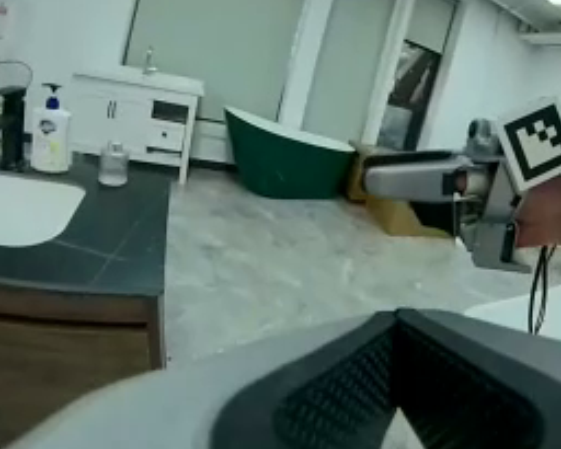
Measured in 3D, the distance from pixel [463, 75] to pixel [233, 5] is 9.5 feet.
Between pixel [233, 5] and pixel [248, 231], the one more in the foreground is pixel [248, 231].
Comparing how far pixel [463, 75] and pixel [182, 42] are from the camera, the farther is pixel [463, 75].
